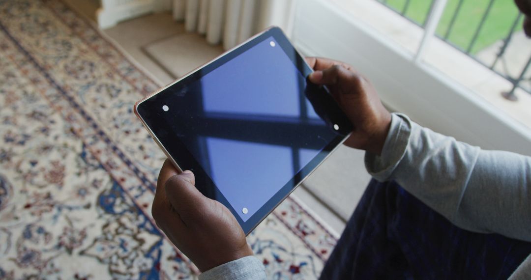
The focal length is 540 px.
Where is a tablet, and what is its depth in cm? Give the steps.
Location: (247, 126)
Endpoints: (150, 133), (346, 118)
Apparent size = sqrt((346 - 150)**2 + (133 - 118)**2) = 197 px
Real size ~ 23.5 cm
Depth = focal length * real size / apparent size = 540 * 23.5 / 197 = 64.4 cm
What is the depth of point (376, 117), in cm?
72.5
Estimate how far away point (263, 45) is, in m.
0.682
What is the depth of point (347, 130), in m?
0.731
